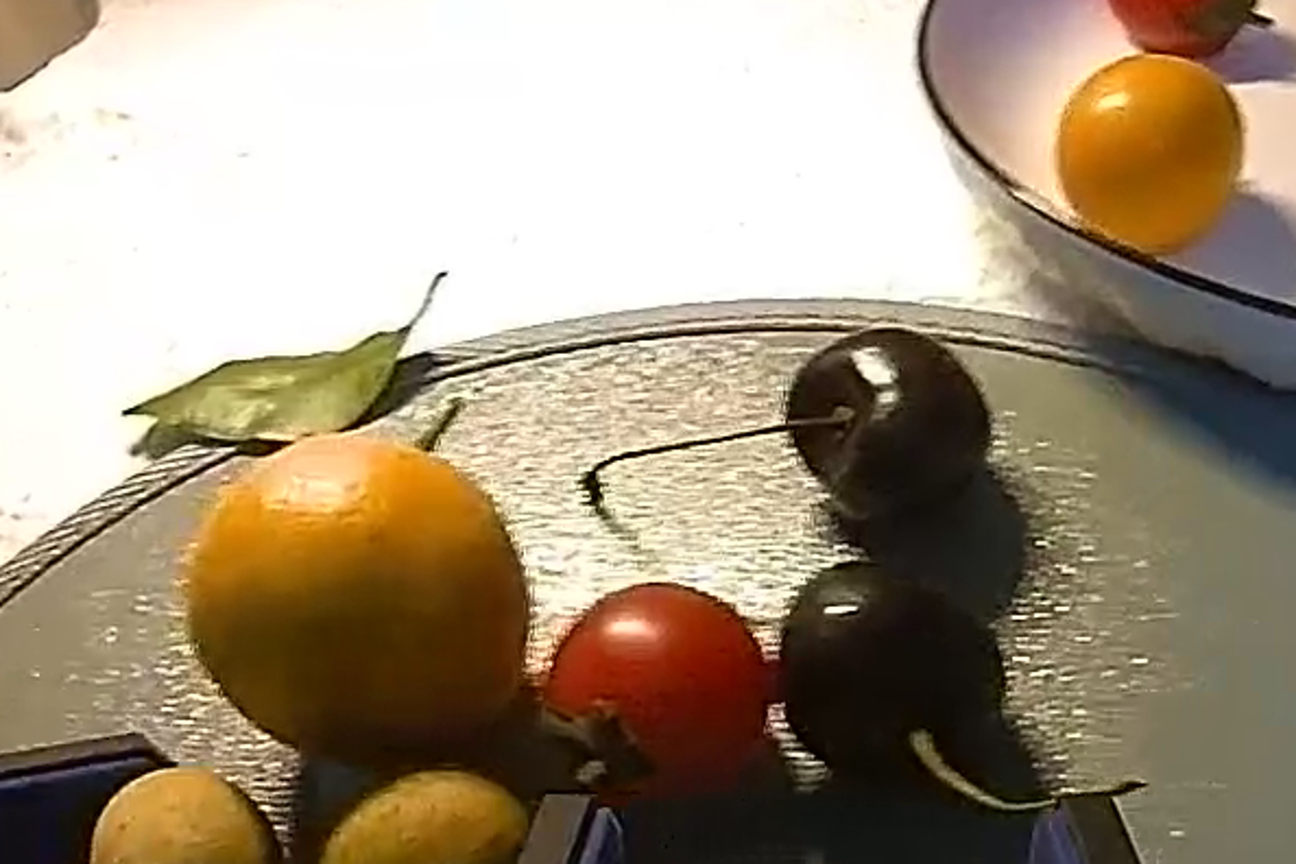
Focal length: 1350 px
(1) The arm must reach the orange seen at 352,572, starting from the red tomato seen at 666,662; which direction across the image is that, left or right?
Solution: left
(2) After a left-right flip of the image, is the orange seen at 352,572 to the left or right of the red tomato seen at 666,662?
Solution: right
